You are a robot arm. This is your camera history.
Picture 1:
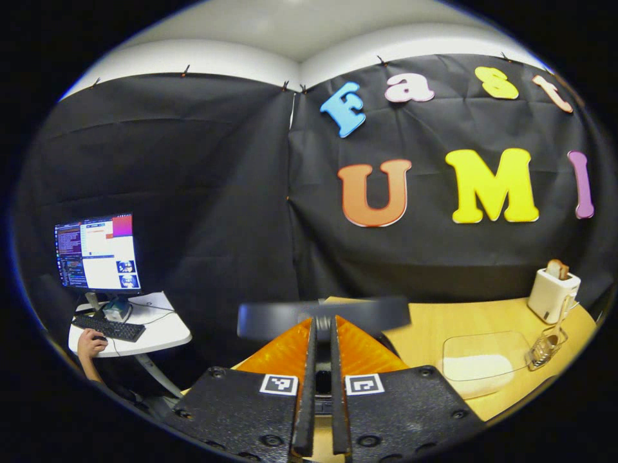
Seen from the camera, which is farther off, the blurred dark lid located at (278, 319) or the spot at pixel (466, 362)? the spot at pixel (466, 362)
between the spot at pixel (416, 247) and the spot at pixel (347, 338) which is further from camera the spot at pixel (416, 247)
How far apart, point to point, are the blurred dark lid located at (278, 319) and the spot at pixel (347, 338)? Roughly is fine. approx. 0.07 meters
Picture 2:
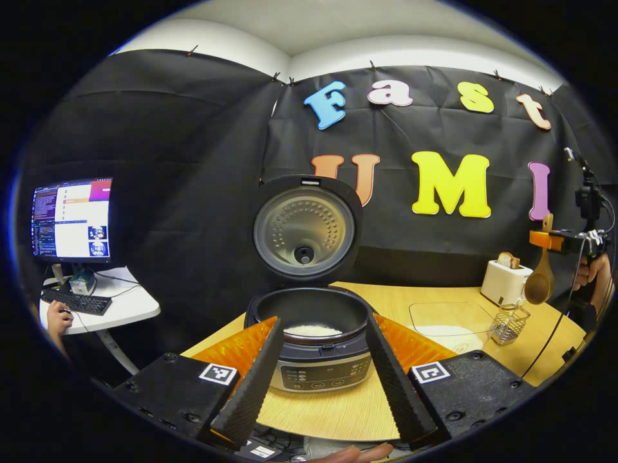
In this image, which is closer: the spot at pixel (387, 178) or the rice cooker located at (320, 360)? the rice cooker located at (320, 360)
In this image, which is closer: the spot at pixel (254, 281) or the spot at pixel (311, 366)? the spot at pixel (311, 366)
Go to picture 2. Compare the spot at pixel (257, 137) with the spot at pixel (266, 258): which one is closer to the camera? the spot at pixel (266, 258)
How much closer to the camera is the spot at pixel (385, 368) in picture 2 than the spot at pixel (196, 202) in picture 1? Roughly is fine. 0.70 meters
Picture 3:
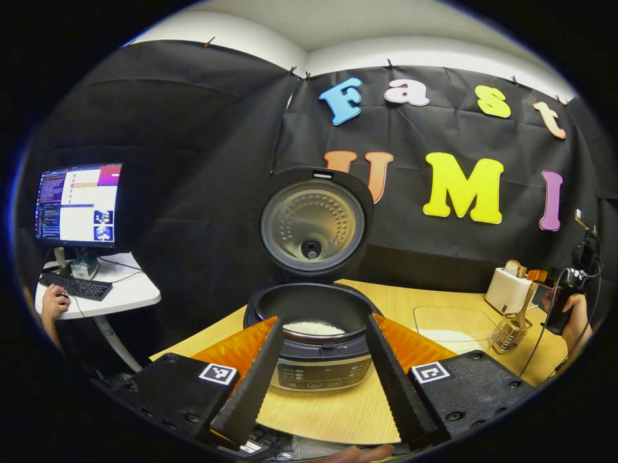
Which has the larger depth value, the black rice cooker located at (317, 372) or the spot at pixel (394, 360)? the black rice cooker located at (317, 372)
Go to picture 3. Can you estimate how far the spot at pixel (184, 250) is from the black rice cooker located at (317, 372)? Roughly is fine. approx. 0.81 meters
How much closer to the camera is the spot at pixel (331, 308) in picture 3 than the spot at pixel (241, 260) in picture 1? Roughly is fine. 0.52 meters
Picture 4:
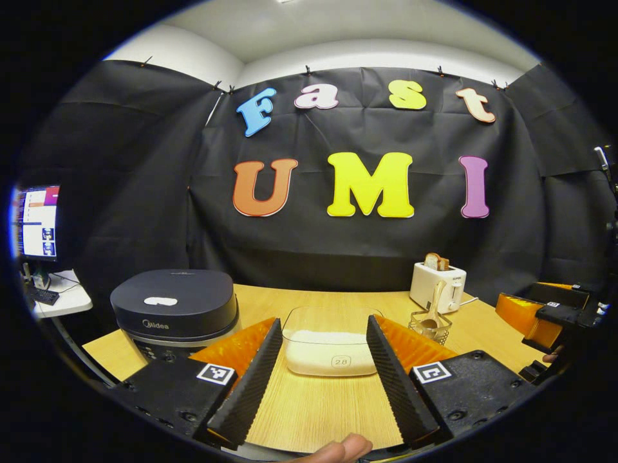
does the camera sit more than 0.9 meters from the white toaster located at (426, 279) no
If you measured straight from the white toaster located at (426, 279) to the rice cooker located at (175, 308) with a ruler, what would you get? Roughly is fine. approx. 0.65 meters
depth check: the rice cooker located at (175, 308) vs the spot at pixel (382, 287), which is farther the spot at pixel (382, 287)
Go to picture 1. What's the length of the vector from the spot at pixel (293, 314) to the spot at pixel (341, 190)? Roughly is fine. approx. 0.75 meters
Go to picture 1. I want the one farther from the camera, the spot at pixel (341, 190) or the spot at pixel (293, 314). the spot at pixel (341, 190)
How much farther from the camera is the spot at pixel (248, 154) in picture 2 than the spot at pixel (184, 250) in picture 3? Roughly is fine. 0.16 meters
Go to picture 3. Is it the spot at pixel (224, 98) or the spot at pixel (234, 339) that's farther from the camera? the spot at pixel (224, 98)
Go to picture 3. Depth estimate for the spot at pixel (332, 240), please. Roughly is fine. approx. 0.39 meters
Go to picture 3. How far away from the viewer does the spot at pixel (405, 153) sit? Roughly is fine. approx. 0.72 meters
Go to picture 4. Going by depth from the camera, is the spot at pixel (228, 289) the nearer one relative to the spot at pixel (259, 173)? yes
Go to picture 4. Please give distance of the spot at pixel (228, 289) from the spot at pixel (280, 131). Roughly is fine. approx. 0.85 meters
